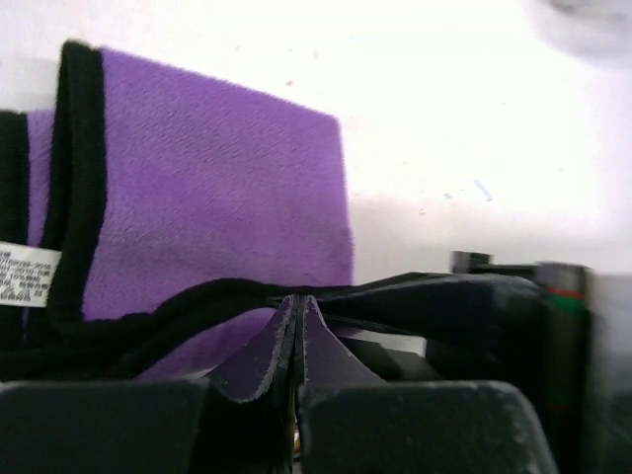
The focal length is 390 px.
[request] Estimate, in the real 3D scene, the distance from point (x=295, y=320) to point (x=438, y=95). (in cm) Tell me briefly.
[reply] It comes to 23.1 cm.
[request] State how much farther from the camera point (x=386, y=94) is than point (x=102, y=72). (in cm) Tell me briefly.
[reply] By about 10.5 cm.
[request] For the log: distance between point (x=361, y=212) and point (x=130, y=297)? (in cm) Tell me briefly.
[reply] That's roughly 13.7 cm.
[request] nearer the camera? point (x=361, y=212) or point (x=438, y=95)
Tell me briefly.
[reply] Point (x=361, y=212).
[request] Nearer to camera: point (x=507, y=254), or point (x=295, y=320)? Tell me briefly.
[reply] Point (x=295, y=320).
